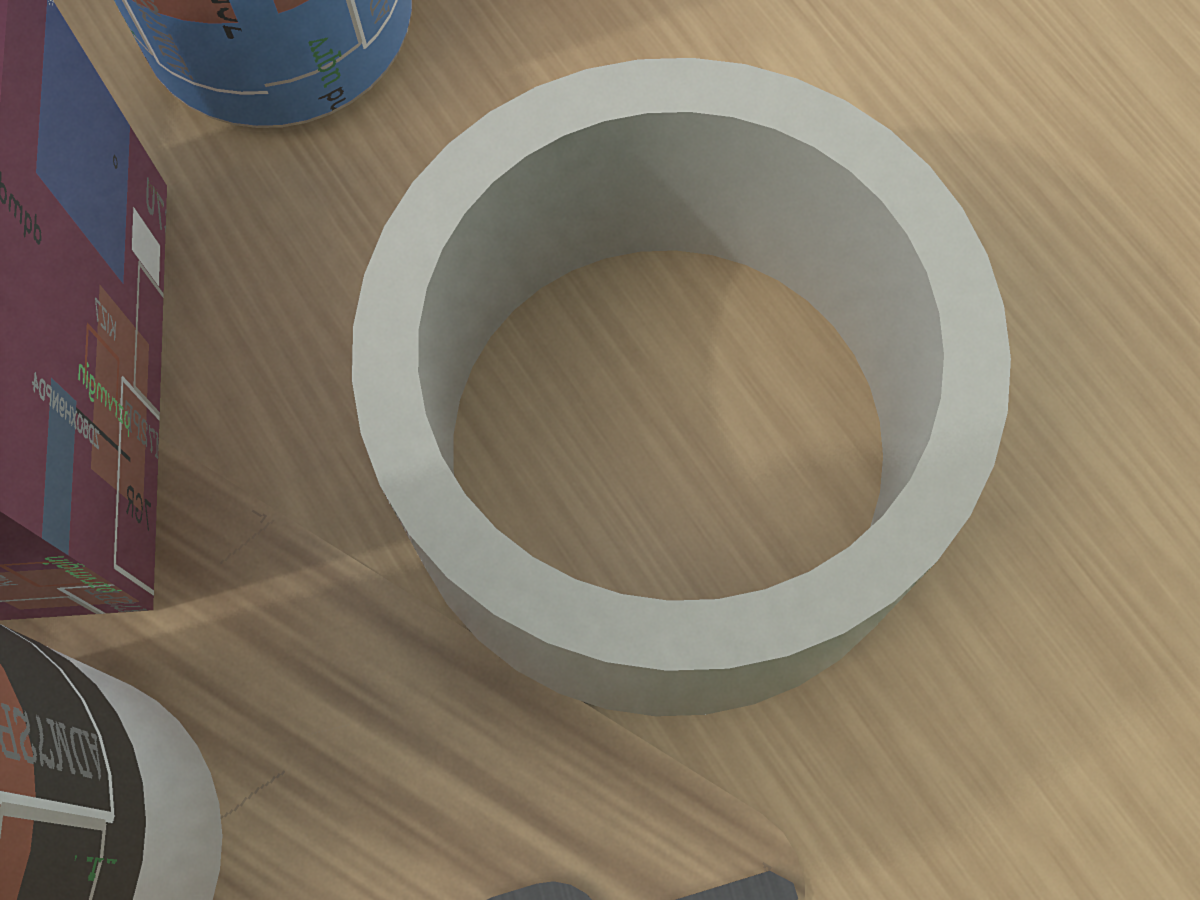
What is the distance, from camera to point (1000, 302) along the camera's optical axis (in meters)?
0.206

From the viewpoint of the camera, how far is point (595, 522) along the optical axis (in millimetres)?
247

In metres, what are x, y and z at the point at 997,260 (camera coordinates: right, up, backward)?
(0.073, 0.035, -0.261)

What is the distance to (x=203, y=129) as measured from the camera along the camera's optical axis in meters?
0.271

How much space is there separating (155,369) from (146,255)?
0.020 meters

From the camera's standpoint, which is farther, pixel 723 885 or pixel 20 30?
pixel 723 885

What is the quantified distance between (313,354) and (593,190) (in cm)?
6.1

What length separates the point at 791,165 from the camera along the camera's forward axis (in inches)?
8.75

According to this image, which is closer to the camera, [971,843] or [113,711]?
[113,711]

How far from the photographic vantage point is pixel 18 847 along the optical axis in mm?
151

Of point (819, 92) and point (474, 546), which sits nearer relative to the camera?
point (474, 546)

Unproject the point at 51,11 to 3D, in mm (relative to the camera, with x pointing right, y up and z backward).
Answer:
(-82, 65, -211)

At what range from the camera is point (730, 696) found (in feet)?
0.720

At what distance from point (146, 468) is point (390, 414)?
0.208 ft

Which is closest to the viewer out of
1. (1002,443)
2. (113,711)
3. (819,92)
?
(113,711)

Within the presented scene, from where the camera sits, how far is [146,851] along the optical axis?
19.3 centimetres

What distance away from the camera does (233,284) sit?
0.261 m

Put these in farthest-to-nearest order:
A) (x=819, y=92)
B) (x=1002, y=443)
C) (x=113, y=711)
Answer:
1. (x=1002, y=443)
2. (x=819, y=92)
3. (x=113, y=711)

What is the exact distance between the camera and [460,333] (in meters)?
0.238

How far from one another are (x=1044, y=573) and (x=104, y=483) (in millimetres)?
156

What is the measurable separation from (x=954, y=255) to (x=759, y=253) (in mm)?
52

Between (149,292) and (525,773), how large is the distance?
0.351 ft

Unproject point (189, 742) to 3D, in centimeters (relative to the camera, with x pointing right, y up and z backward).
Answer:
(-6.7, -4.8, -23.1)
